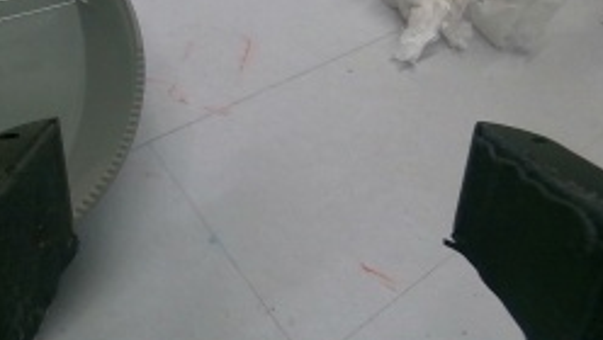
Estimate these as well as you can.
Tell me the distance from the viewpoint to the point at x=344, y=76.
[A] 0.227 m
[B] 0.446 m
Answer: A
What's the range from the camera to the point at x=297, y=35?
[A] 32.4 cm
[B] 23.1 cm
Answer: B
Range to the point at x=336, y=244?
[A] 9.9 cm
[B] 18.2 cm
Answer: B
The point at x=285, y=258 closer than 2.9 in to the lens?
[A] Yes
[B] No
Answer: B
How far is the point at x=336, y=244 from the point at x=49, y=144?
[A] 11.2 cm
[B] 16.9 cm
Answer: A
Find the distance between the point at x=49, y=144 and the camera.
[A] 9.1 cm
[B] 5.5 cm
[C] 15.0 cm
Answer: A
